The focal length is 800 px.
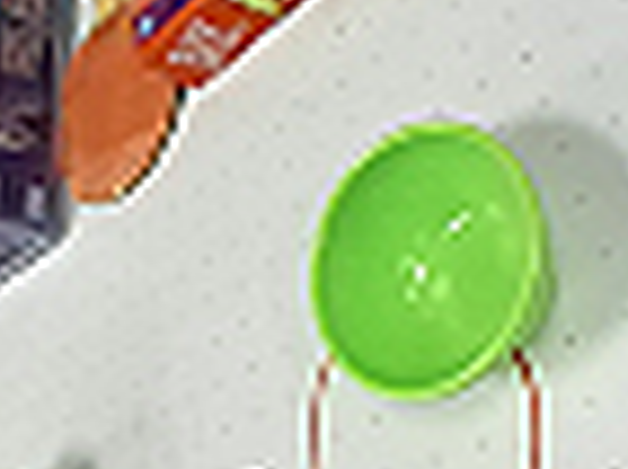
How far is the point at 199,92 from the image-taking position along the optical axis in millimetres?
541

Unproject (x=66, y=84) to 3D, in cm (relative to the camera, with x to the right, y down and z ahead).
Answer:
(-19.9, -12.4, 66.4)

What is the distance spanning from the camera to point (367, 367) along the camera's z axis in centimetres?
32.5

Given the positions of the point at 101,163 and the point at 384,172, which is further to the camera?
the point at 101,163

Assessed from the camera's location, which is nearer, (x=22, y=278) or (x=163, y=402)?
(x=163, y=402)

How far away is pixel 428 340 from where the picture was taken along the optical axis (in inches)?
13.50

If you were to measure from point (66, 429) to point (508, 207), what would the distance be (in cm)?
36.0

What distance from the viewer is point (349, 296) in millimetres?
352

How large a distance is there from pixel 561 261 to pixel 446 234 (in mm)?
56

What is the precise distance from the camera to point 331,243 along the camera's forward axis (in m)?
0.35

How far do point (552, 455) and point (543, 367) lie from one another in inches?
1.31

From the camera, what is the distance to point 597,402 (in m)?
0.30

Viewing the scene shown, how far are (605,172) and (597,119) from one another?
0.03 metres

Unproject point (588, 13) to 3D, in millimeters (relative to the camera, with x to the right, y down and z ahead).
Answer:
(121, -98, 336)

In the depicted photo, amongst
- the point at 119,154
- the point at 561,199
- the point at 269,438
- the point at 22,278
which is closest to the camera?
the point at 561,199

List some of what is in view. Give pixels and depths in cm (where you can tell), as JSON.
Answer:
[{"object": "red ring", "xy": [420, 464]}, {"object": "bright green bowl", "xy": [428, 261], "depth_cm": 35.9}]

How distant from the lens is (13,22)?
67.0cm

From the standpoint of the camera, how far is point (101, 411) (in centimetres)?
53.4
